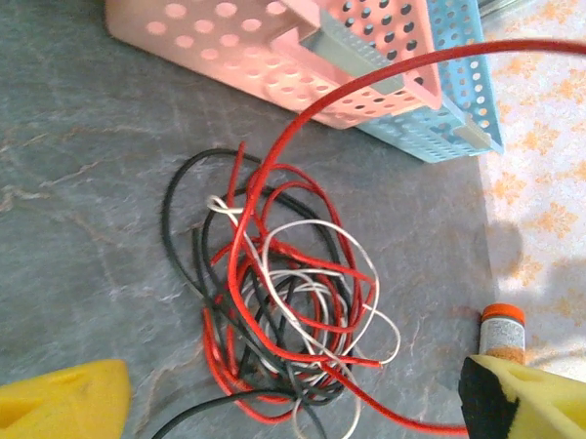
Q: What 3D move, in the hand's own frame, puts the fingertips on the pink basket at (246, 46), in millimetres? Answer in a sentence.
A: The hand-frame displacement from the fingertips to the pink basket at (246, 46) is 24 millimeters to the left, 74 millimeters up and 140 millimeters forward.
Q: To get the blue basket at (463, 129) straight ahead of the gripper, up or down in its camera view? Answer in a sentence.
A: In the wrist camera frame, the gripper points at the blue basket at (463, 129) by going up.
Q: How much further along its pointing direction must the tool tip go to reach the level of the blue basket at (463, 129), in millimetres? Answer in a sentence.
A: Along the tool axis, the blue basket at (463, 129) sits beyond the tool tip by 265 millimeters.
